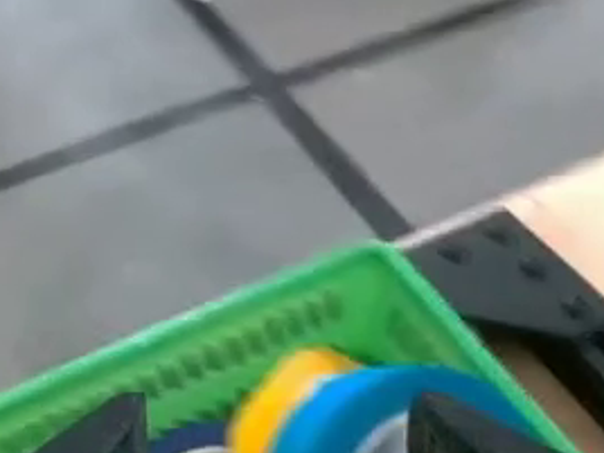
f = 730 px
Q1. Is the surface at (113, 176) less than 4 meters away from where the picture was taken? Yes or no?
A1. Yes.

Q2. Depth reading at the surface at (551, 345), in m?
A2. 0.26

Q3. For this image, determine the depth of the surface at (474, 111). (in m)
A3. 1.84

